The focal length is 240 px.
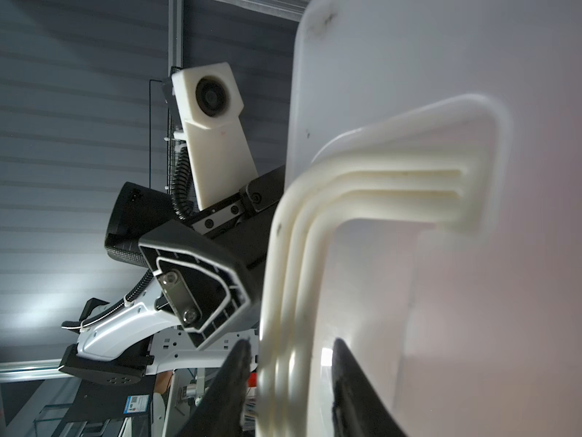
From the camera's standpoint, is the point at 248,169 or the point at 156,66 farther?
the point at 156,66

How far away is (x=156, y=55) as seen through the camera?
0.626 metres

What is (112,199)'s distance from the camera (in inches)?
26.58

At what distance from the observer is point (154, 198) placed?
0.211 m

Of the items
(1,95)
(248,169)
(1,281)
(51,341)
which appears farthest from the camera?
(51,341)

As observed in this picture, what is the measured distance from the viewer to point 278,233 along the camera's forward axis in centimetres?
8.1

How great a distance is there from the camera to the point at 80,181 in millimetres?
649

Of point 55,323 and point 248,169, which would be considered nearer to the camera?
point 248,169

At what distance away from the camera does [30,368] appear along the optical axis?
0.718m

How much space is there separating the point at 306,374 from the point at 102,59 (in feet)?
2.704

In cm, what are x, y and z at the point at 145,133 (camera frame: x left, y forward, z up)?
(39.4, 65.7, 21.6)

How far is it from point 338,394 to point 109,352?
402mm

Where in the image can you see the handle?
(331, 181)

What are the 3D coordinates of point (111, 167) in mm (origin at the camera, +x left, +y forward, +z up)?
(486, 658, 130)

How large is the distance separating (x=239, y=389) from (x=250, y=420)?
4.6 centimetres

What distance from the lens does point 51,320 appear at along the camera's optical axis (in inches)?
27.83

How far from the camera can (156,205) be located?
20.9 cm

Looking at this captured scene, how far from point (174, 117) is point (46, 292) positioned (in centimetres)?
84.5
